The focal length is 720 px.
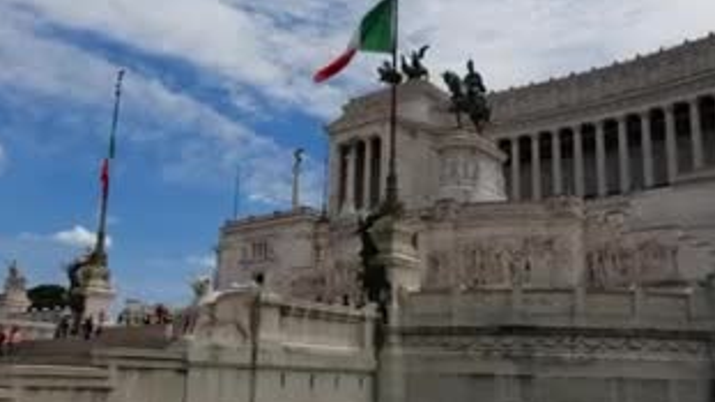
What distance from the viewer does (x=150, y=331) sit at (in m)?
25.4

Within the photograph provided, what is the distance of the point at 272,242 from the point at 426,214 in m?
24.3

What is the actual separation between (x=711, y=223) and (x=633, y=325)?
31078 millimetres

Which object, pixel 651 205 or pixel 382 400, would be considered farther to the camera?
pixel 651 205

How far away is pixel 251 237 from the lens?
7418 centimetres

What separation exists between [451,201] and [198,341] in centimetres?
3308

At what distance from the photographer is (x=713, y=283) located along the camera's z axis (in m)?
27.3

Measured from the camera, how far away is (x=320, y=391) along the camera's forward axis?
26890 mm

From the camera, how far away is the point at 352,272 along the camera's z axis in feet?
158

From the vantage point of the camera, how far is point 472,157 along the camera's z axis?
57858mm

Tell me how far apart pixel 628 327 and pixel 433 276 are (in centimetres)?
2361

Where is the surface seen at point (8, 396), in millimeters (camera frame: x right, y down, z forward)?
(-8803, 4942, 18130)

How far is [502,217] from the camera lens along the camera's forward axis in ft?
163

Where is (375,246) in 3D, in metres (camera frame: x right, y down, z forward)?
(0.82, 2.03, 31.32)

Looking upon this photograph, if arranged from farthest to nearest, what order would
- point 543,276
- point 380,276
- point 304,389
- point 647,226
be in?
point 647,226, point 543,276, point 380,276, point 304,389

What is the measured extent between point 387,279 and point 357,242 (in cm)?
2030

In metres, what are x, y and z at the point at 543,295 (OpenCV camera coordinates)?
(7.39, 3.75, 28.32)

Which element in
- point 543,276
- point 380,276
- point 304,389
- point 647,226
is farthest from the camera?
point 647,226

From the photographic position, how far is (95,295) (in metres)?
40.1

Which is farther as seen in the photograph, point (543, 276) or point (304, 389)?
point (543, 276)

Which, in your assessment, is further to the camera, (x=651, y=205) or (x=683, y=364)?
(x=651, y=205)

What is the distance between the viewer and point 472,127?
67.1m

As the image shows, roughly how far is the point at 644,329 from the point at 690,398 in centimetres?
290
